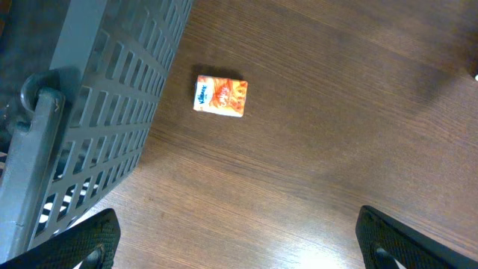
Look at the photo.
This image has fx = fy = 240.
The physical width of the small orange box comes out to 73 mm.
